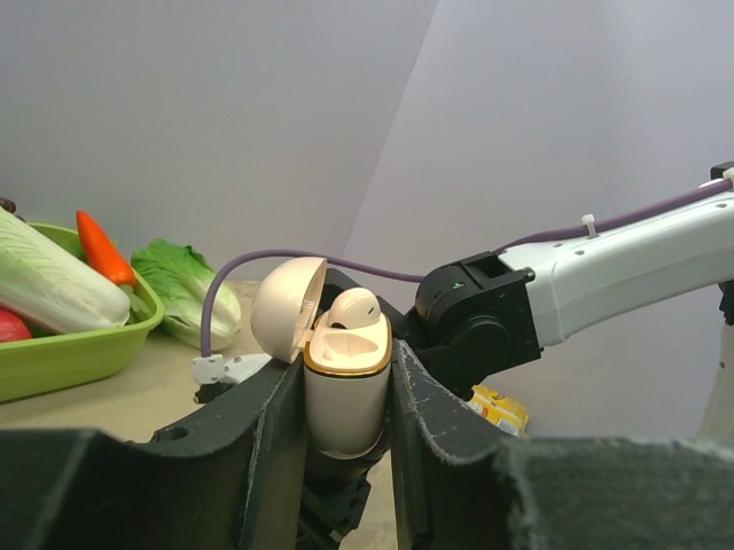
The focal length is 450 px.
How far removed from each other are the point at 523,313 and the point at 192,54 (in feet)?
1.966

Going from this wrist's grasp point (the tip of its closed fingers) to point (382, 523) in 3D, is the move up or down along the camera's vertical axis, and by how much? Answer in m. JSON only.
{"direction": "down", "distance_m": 0.224}

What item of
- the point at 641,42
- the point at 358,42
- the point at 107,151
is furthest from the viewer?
the point at 358,42

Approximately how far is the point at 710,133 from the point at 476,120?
14.81 inches

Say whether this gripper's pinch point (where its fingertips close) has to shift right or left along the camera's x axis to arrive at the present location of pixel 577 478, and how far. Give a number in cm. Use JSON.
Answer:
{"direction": "right", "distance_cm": 2.3}

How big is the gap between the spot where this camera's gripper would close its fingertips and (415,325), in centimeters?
17.1

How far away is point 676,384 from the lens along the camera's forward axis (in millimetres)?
658

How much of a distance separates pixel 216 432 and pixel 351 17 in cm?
85.3

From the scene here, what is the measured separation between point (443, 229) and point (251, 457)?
2.829 feet

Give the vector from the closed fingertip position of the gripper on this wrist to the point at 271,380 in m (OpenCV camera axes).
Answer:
(-0.016, 0.000, -0.044)

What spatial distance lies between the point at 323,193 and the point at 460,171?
281 millimetres

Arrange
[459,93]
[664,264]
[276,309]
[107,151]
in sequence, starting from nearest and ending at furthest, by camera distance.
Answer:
[276,309]
[664,264]
[107,151]
[459,93]

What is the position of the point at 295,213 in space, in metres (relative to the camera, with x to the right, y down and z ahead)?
(-0.159, -0.131, 0.902)

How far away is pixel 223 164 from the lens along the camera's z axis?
739 millimetres

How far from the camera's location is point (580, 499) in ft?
0.102

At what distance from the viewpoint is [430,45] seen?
923 mm

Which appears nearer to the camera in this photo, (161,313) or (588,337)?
(161,313)

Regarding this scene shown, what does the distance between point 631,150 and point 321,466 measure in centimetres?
67.3

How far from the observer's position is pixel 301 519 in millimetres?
309

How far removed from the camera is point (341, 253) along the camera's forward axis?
1066 millimetres

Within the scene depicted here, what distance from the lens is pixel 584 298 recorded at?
0.280 metres

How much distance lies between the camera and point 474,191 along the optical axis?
0.862 m

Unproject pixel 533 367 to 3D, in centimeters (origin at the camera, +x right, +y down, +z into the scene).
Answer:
(28.2, 15.7, 78.9)

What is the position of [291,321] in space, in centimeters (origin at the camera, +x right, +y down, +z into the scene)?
(-1.9, 1.0, 10.6)

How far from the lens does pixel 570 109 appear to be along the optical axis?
751 millimetres

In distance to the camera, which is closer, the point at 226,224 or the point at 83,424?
the point at 83,424

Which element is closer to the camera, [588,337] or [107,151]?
[107,151]
